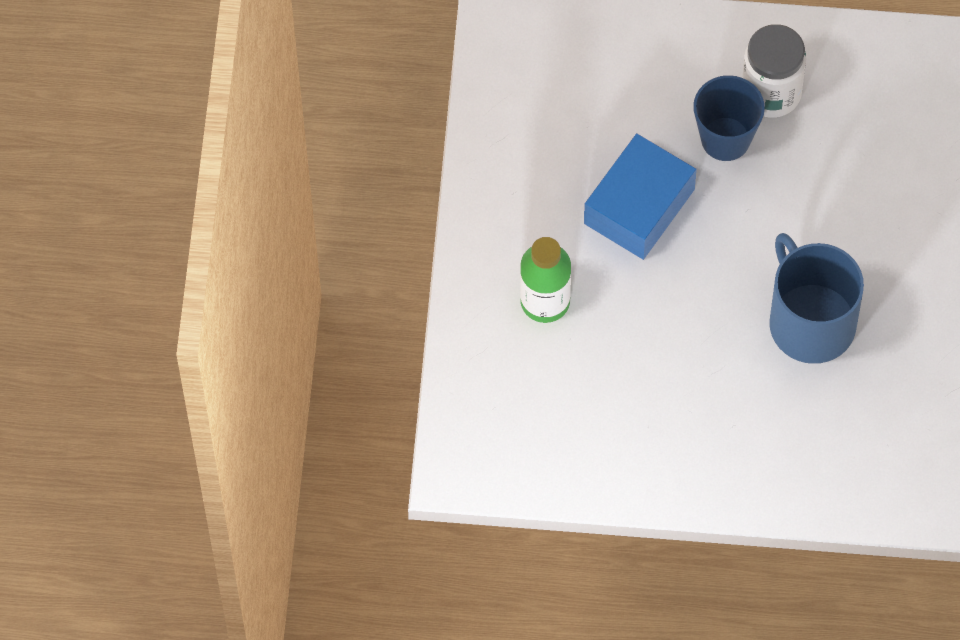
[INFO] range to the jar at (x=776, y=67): 4.5 m
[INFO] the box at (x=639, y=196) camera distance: 4.5 m
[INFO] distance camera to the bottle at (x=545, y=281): 4.4 m
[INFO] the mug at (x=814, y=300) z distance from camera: 4.5 m
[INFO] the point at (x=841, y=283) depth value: 4.5 m
